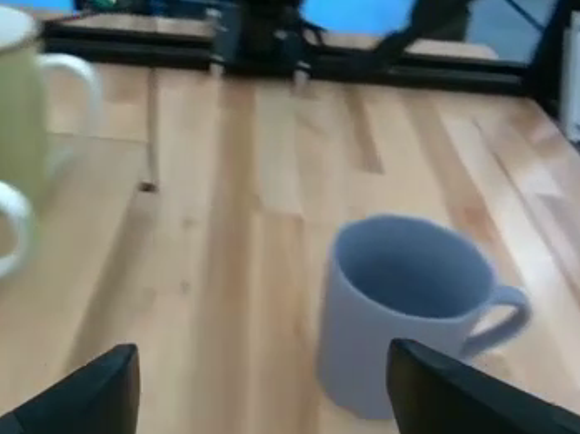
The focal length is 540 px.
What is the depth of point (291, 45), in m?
0.669
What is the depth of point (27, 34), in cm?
33.0
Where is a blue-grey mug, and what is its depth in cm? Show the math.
Pixel: (414, 290)
Edge pixels: (318, 353), (478, 249)
Apparent size = √((478 − 318)² + (353 − 249)²) = 191 px
Real size ≈ 10.6 cm
Depth = focal length × real size / apparent size = 540 × 10.6 / 191 = 30.0 cm
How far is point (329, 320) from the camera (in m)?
0.304
